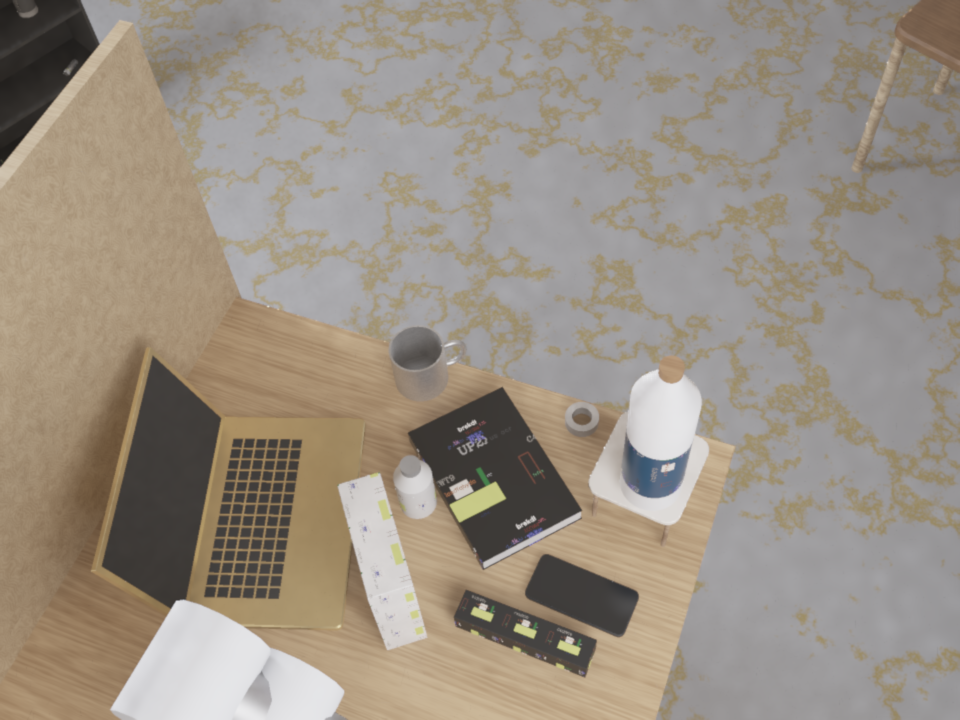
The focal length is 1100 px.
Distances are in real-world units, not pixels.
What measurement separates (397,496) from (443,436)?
0.117 m

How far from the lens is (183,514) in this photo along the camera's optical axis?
1.616 metres

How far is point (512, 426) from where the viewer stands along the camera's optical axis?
5.610 feet

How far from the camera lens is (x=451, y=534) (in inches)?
64.88

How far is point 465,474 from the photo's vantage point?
166.9 cm

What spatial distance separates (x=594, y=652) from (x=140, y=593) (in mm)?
632

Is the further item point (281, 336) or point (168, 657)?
point (281, 336)

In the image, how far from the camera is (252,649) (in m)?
1.050

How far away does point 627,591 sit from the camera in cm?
157.8

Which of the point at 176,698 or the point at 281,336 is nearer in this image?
the point at 176,698

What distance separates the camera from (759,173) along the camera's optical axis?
2847mm

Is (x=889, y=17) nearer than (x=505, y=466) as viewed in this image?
No

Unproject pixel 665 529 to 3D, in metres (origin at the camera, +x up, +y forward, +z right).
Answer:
(-0.243, 1.569, 0.266)

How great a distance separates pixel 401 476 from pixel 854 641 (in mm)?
1112

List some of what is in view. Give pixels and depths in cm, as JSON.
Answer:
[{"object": "box", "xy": [382, 561], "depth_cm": 141.0}]

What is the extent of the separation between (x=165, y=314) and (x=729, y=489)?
4.182ft

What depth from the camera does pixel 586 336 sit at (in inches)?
102.37

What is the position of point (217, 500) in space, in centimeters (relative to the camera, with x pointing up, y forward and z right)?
(-21.6, 168.5, -40.4)
